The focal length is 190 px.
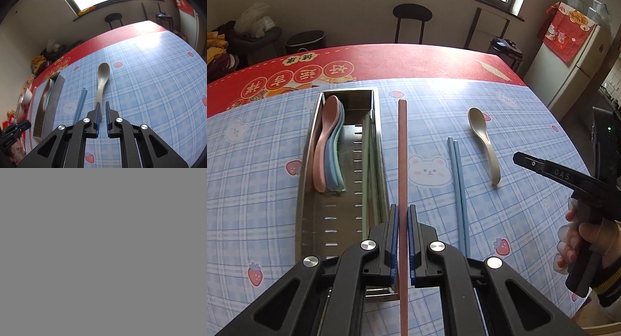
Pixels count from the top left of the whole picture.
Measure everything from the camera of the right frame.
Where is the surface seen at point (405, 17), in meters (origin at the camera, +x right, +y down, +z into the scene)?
(-0.033, -0.928, 0.878)

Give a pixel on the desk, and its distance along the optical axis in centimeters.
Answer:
[519,130], 36.2 centimeters

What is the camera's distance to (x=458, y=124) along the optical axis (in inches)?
12.82

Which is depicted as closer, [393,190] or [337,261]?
[337,261]

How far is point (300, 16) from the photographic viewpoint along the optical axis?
0.660 m

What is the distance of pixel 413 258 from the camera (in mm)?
79

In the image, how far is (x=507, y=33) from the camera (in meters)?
1.196

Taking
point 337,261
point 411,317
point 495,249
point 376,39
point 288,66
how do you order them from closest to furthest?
point 337,261 → point 411,317 → point 495,249 → point 288,66 → point 376,39

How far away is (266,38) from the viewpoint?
52.9 centimetres

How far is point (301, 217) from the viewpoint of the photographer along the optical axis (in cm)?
15.6

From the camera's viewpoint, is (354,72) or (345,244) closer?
(345,244)

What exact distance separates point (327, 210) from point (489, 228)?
0.211 m

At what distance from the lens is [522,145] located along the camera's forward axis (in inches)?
13.24

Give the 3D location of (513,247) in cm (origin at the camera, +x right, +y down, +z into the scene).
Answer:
(14.5, 11.4, 22.4)

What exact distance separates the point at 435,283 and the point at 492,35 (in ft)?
5.774

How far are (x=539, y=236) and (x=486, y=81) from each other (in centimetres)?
40.7

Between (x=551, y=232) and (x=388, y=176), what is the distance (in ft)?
0.958

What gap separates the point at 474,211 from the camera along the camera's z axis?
0.794 feet
